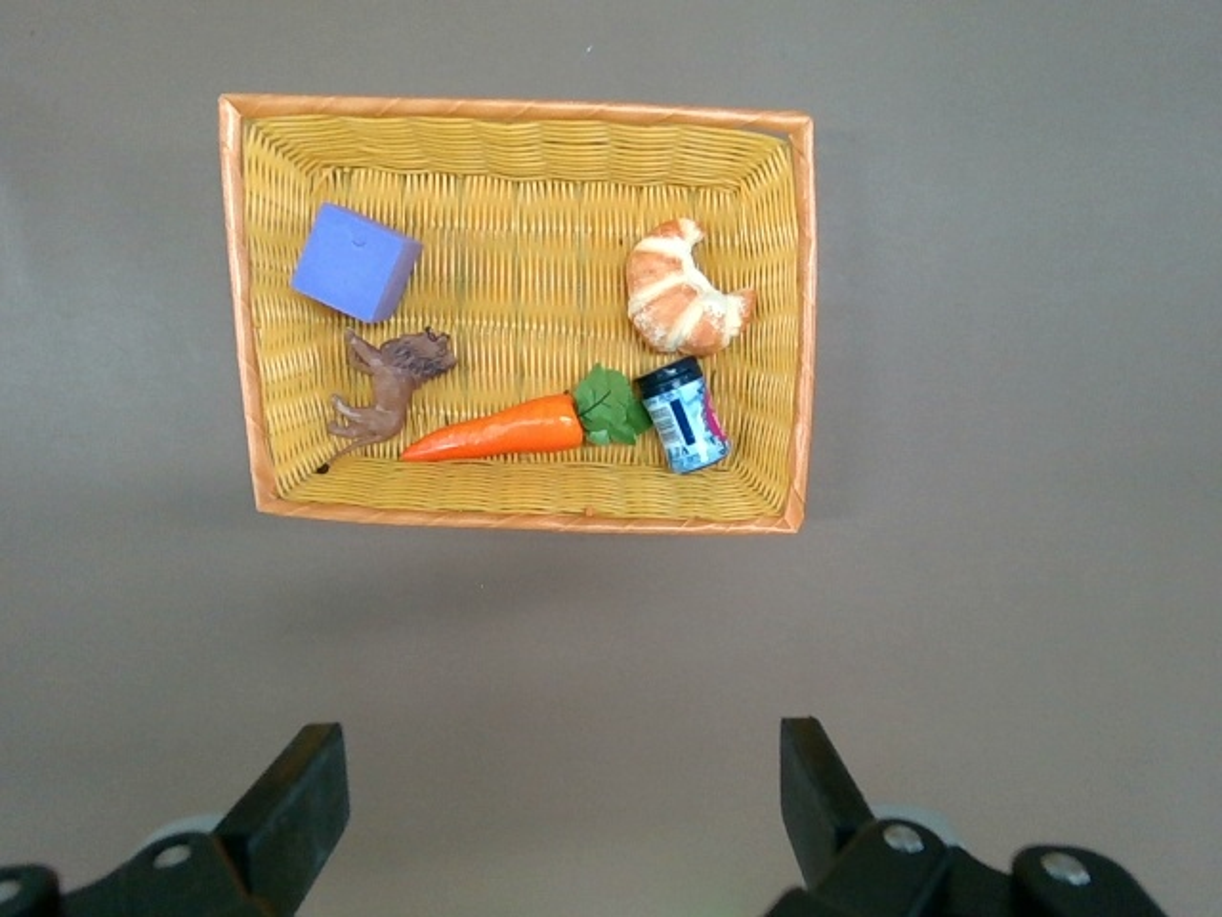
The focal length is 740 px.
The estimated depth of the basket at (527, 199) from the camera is 54cm.
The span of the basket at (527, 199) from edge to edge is 39cm.
